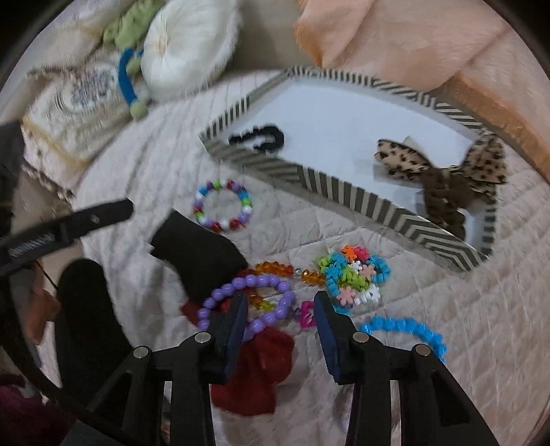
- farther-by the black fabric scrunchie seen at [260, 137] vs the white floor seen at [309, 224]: 65mm
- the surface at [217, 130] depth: 247mm
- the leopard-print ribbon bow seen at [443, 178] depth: 146mm
